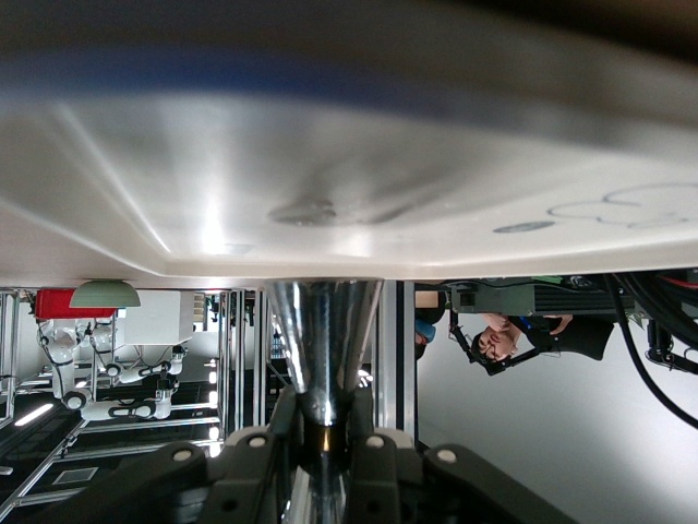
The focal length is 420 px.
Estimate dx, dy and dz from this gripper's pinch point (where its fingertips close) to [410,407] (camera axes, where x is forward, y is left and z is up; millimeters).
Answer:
(320, -77, -99)

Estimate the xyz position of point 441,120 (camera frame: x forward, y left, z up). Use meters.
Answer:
(0.065, -0.014, 0.022)

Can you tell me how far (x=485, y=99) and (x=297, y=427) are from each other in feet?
0.385

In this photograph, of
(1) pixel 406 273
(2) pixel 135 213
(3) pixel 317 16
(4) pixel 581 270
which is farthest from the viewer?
(1) pixel 406 273

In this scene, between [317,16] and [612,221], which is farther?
[612,221]

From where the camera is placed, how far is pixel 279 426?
0.425 ft

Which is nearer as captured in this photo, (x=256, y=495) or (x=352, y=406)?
(x=256, y=495)

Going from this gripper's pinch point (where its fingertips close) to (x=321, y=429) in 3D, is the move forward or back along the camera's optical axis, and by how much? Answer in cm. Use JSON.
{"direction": "back", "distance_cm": 3.3}

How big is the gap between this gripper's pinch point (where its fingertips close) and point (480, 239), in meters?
0.102

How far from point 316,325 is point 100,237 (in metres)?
0.082

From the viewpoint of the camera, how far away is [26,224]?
0.157m

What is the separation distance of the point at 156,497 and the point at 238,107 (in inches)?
3.57

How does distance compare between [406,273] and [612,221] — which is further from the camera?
[406,273]

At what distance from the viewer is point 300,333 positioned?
131mm

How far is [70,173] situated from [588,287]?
0.428 m

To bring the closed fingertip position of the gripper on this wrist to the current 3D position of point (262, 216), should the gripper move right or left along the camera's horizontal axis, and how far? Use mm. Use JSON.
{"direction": "left", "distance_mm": 19}

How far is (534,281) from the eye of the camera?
0.419 meters

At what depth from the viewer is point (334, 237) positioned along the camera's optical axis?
18.2cm

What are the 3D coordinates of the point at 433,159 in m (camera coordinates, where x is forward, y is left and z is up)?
(0.083, -0.016, 0.021)

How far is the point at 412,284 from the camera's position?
489 mm

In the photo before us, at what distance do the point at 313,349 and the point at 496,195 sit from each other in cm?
6.9

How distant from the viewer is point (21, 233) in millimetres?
179

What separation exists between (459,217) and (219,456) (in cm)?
10.3

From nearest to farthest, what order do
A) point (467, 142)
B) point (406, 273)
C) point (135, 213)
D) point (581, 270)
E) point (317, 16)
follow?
point (317, 16), point (467, 142), point (135, 213), point (581, 270), point (406, 273)

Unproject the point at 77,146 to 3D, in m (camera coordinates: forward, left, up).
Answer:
(0.075, 0.049, 0.021)

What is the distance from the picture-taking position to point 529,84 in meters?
0.055

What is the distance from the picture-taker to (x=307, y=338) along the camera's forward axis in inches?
5.14
